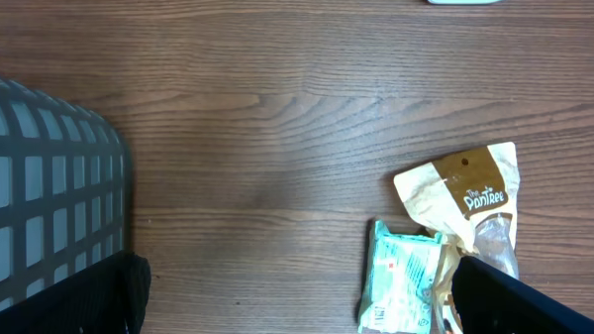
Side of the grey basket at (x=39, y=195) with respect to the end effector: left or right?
It's left for the grey basket at (x=39, y=195).
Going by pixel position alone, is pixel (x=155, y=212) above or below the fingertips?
In the photo, pixel (x=155, y=212) is above the fingertips.
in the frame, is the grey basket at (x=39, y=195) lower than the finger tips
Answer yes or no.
No.
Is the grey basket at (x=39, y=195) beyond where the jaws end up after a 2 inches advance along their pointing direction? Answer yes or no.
yes
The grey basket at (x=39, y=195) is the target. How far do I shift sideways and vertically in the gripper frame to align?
The gripper should go 5.8 inches left and 1.1 inches down.
